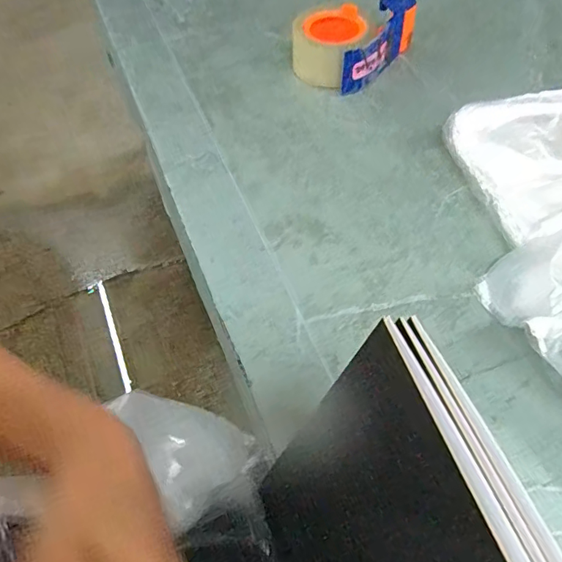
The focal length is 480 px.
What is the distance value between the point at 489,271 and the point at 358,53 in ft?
0.987

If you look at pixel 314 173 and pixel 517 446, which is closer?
pixel 517 446

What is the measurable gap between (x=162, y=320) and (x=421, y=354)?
129.2 cm

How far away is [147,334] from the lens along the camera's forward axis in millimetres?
1431

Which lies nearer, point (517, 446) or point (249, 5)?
point (517, 446)

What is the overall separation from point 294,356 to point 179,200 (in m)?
0.206

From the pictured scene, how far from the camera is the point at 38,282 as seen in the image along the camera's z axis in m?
1.617

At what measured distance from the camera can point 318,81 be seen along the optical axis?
1.906 feet

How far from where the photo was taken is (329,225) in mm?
472

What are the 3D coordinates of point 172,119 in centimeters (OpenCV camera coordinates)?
(-12.6, -18.7, 56.0)

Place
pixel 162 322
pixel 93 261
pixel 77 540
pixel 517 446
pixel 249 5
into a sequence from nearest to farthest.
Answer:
pixel 77 540, pixel 517 446, pixel 249 5, pixel 162 322, pixel 93 261

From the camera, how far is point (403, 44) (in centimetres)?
63.4

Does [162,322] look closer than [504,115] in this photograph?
No

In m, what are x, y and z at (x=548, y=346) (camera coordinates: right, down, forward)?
(0.181, 0.044, 0.326)

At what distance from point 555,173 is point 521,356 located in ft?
0.643

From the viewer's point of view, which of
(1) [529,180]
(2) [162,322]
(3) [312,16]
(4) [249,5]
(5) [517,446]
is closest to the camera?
(5) [517,446]

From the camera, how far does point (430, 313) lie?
0.421m

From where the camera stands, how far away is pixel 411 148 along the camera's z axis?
1.747 feet

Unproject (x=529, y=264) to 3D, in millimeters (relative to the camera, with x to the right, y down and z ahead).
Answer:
(207, -14, 402)

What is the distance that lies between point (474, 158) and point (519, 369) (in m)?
0.216

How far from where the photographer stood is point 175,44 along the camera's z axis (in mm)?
662

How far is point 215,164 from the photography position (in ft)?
1.719

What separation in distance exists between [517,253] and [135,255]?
1.303 m
